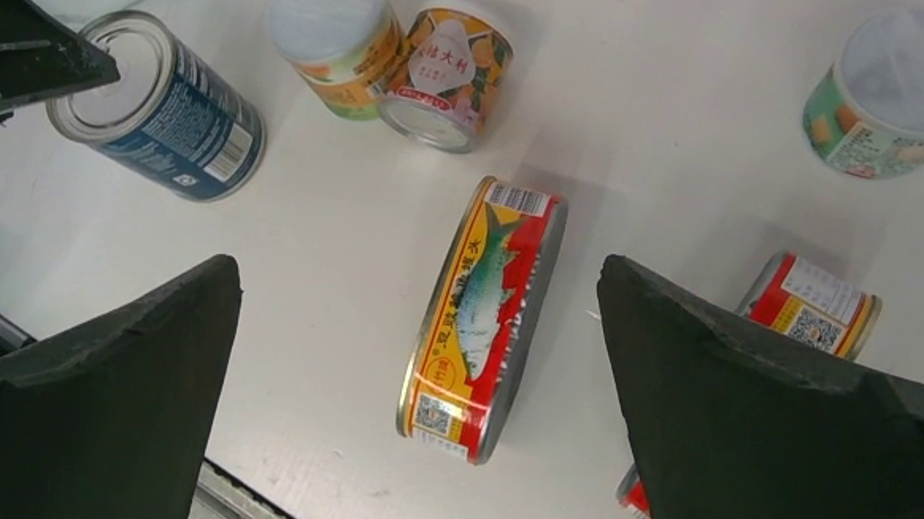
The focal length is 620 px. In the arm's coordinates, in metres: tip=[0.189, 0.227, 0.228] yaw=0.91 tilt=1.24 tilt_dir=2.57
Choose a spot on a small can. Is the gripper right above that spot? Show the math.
Small can: pixel (464, 372)
Spot straight below the gripper: (505, 337)
Gap right in the image ≈ -0.020 m
Gap up in the image ≈ -0.015 m
Image right, in the arm's axes = (cos(yaw), sin(yaw)) = (cos(0.91), sin(0.91)) = (0.614, 0.790)
Image up, in the arm's axes = (-sin(yaw), cos(yaw)) = (-0.790, 0.614)
Move = gap right × image right + gap up × image up = -0.020 × (0.614, 0.790) + (-0.015) × (-0.790, 0.614) = (0.000, -0.025) m
Target = tip + move = (0.189, 0.227) + (0.000, -0.025) = (0.189, 0.202) m
Length of the move = √(0.000² + (-0.025)²) = 0.025 m
Lined up (within 0.02 m)? 0.025 ≥ 0.02, so no
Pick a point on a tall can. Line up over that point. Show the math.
Tall can: pixel (334, 26)
Spot straight below the gripper: (505, 337)
Gap right in the image ≈ -0.088 m
Gap up in the image ≈ 0.176 m
Image right, in the arm's axes = (cos(yaw), sin(yaw)) = (cos(0.91), sin(0.91)) = (0.614, 0.790)
Image up, in the arm's axes = (-sin(yaw), cos(yaw)) = (-0.790, 0.614)
Move = gap right × image right + gap up × image up = -0.088 × (0.614, 0.790) + 0.176 × (-0.790, 0.614) = (-0.193, 0.039) m
Target = tip + move = (0.189, 0.227) + (-0.193, 0.039) = (-0.004, 0.266) m
Length of the move = √((-0.193)² + 0.039²) = 0.197 m
Already lined up (within 0.02 m)? 0.197 ≥ 0.02, so no
